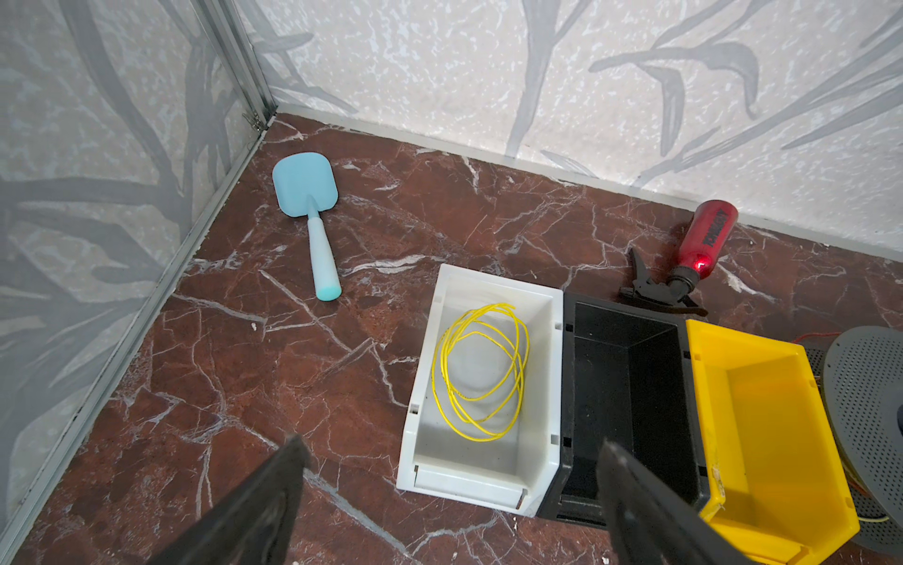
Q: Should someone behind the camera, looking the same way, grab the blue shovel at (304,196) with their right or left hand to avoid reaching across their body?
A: left
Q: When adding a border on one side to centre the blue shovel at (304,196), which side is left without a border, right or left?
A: right
